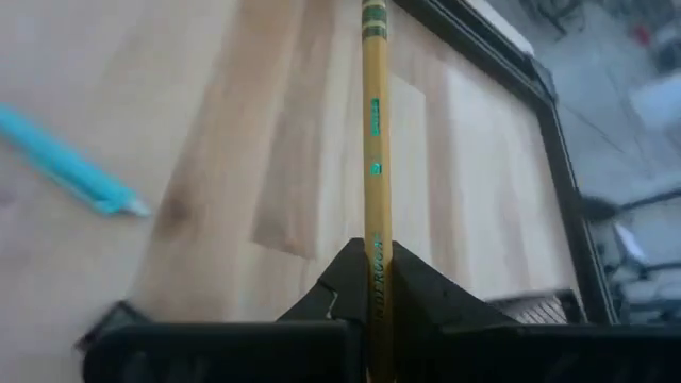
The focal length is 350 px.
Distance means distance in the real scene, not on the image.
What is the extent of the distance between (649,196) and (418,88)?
429.1 cm

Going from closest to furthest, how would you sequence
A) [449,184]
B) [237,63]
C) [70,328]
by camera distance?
[70,328] < [237,63] < [449,184]

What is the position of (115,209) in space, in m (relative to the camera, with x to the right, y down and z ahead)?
(-0.094, 0.007, 0.143)

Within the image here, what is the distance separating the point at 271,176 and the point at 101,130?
0.08 m

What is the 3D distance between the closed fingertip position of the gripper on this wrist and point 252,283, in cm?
8.3

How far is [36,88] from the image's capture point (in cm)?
14.5

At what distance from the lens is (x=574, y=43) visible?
4197 mm

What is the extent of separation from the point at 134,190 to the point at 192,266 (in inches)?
1.66

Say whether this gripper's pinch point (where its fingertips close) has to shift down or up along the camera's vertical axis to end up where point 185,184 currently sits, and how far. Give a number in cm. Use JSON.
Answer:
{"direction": "up", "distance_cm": 2.3}

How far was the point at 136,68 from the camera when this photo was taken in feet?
0.57

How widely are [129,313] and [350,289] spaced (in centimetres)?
10.3

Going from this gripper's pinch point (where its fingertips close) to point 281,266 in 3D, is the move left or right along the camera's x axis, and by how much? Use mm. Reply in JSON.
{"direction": "left", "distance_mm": 42}

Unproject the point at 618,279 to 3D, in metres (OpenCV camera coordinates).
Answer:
(2.079, 0.646, 2.558)

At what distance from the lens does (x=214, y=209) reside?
6.69 inches

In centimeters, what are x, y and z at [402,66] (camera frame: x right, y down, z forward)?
(5.7, -11.8, 32.0)

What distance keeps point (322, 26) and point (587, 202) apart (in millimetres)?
353

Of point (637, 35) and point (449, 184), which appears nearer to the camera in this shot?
point (449, 184)

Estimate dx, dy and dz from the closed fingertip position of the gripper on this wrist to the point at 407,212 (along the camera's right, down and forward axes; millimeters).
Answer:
(37, -5, 141)

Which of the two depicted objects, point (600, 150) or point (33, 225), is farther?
point (600, 150)

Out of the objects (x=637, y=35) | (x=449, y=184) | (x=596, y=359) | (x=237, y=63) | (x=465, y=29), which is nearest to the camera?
(x=596, y=359)

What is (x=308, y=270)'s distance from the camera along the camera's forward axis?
18.7 cm

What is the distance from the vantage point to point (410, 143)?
0.28 m

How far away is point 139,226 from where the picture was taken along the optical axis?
0.487 ft

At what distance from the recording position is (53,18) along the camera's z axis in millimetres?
159

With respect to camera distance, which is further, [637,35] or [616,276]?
[637,35]

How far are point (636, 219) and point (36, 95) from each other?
3.88 metres

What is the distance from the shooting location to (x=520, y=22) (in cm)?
340.7
